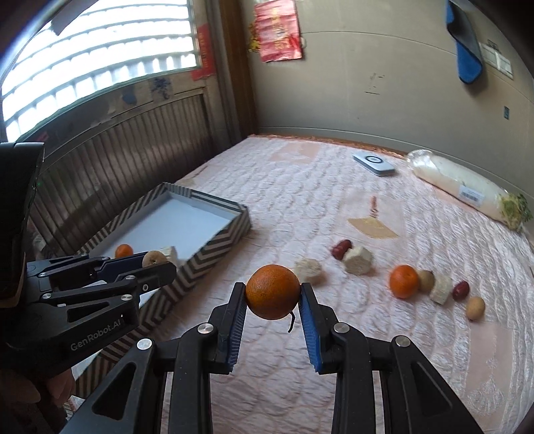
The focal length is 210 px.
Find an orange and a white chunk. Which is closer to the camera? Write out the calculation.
Orange: pixel (273, 288), depth ≈ 10.6 cm
White chunk: pixel (358, 258), depth ≈ 19.7 cm
Depths: 10.6 < 19.7
Closer to the camera: orange
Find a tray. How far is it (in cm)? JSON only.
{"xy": [203, 225], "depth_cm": 30.1}
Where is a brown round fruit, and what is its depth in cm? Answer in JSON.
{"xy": [125, 250], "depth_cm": 24.4}
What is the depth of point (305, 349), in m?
0.159
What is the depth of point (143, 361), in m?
0.054
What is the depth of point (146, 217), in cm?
34.0
